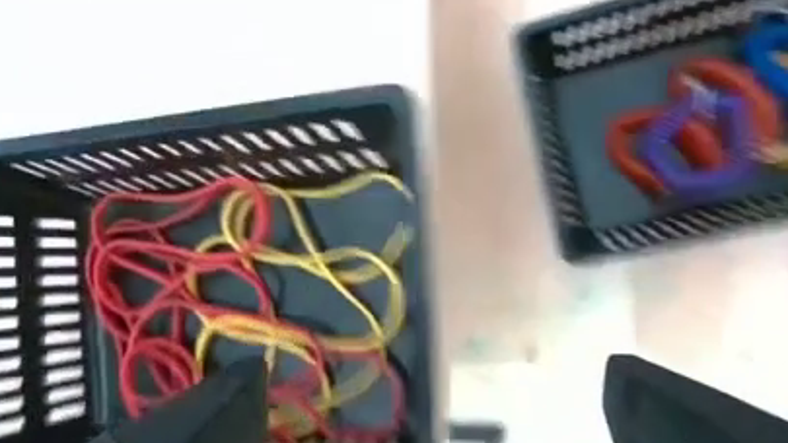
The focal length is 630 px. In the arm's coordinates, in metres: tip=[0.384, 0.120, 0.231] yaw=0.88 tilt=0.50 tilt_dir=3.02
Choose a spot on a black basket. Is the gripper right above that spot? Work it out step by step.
Black basket: at (598, 53)
Spot straight below the gripper: (526, 327)
Error right in the image ≈ 0.042 m
Error up in the image ≈ 0.144 m
Image right, in the arm's axes = (cos(yaw), sin(yaw)) = (cos(0.88), sin(0.88)) = (0.637, 0.771)
Image up, in the arm's axes = (-sin(yaw), cos(yaw)) = (-0.771, 0.637)
Move = error right × image right + error up × image up = 0.042 × (0.637, 0.771) + 0.144 × (-0.771, 0.637) = (-0.084, 0.124) m
Goal = tip + move = (0.384, 0.120) + (-0.084, 0.124) = (0.300, 0.244) m
Distance to move = √((-0.084)² + 0.124²) = 0.150 m
Lined up (within 0.02 m)? 0.150 ≥ 0.02, so no
